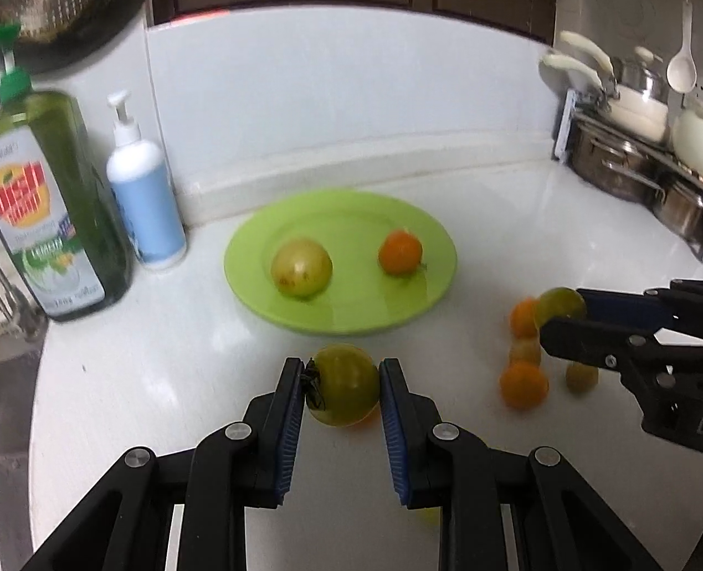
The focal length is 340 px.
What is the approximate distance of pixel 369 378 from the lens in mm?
112

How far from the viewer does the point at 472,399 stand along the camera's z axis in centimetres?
21.8

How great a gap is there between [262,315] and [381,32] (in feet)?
1.209

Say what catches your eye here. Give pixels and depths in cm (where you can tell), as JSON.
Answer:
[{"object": "green dish soap bottle", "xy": [49, 199]}, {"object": "small green fruit", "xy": [343, 385], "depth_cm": 10.7}, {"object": "white pump bottle", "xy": [146, 199], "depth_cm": 26.3}, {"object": "small orange", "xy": [401, 252], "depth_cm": 28.7}, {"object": "yellow-green fruit", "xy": [302, 267], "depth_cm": 25.7}, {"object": "green plate", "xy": [345, 315], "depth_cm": 26.2}]

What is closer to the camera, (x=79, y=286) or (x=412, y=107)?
(x=79, y=286)

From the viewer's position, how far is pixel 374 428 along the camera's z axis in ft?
0.669

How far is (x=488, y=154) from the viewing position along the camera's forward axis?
53.0 centimetres

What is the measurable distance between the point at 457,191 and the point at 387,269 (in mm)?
234

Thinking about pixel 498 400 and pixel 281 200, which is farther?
pixel 281 200

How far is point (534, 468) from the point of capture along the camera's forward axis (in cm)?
6.2

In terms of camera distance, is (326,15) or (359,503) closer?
(359,503)

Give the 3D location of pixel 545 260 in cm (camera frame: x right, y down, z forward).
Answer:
(22.1, -2.8, 34.1)

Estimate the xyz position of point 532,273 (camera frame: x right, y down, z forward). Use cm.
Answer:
(19.1, -1.2, 32.3)

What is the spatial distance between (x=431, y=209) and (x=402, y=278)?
6.01 inches

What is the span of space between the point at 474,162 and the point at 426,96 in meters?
0.153

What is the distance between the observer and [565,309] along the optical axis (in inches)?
5.23

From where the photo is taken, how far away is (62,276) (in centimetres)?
22.4

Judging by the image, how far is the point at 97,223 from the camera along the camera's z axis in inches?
9.34
